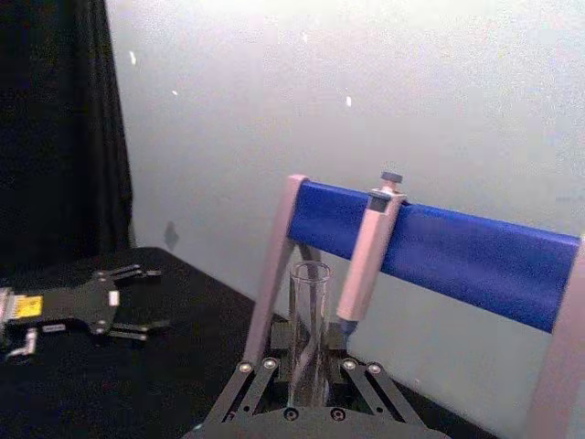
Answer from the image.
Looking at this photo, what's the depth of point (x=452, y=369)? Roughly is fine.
44 cm.

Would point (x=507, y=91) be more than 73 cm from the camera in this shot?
No.

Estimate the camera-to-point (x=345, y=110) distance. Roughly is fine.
48 cm.

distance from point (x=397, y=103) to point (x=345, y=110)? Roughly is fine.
7 cm.

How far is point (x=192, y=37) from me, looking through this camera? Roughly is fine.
68 cm.

